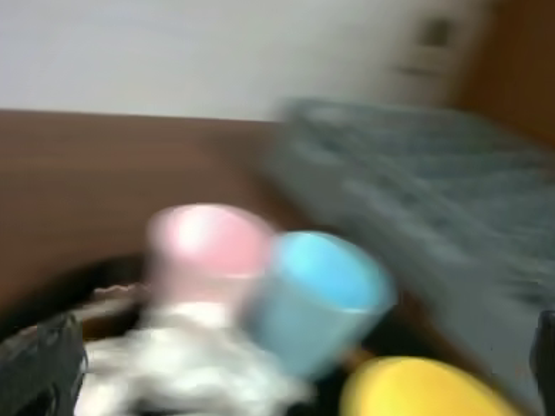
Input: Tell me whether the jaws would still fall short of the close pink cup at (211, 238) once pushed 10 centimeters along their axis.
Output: yes
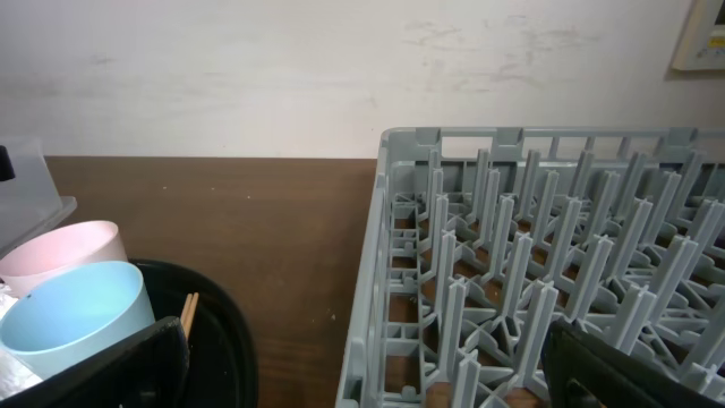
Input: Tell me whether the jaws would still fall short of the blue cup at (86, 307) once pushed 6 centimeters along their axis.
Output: yes
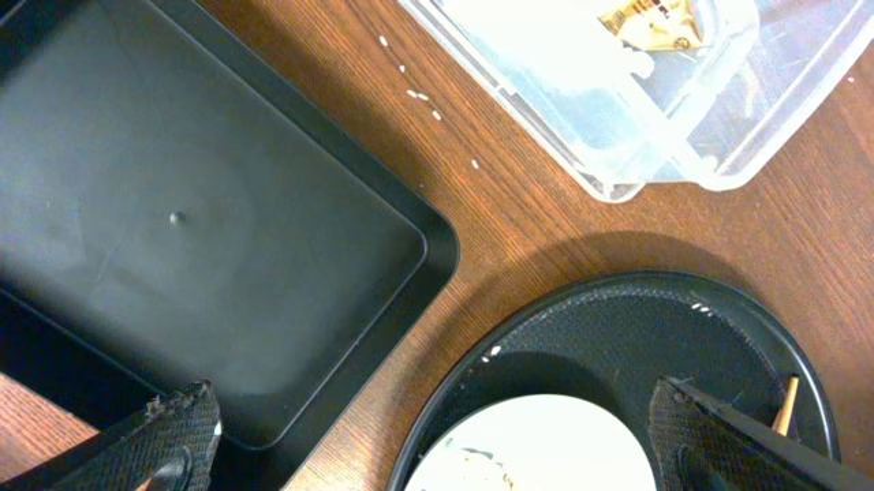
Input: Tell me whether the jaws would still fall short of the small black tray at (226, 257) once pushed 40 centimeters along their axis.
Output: no
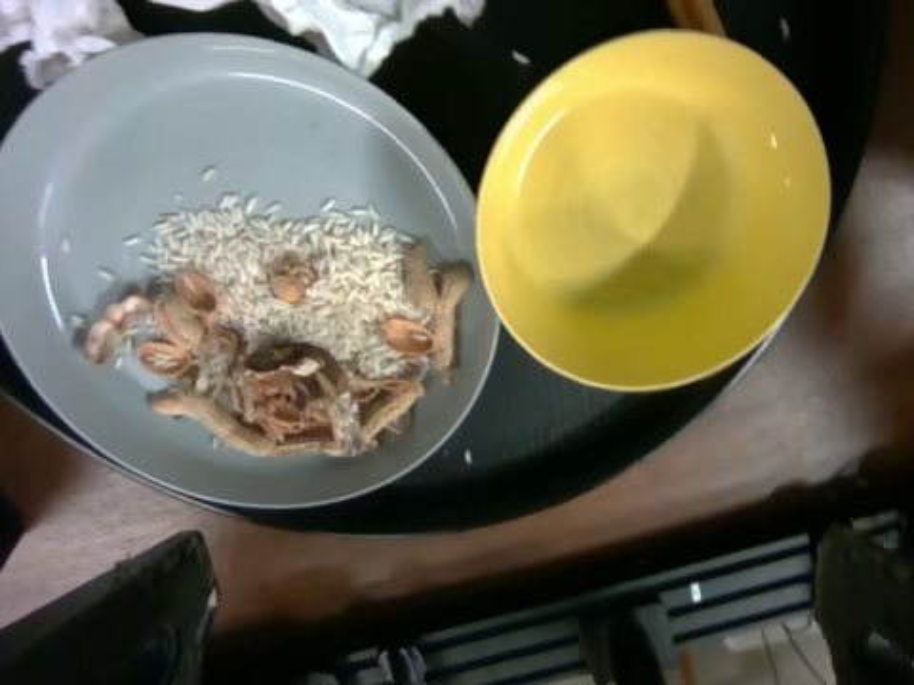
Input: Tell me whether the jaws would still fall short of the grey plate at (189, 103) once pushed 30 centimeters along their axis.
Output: no
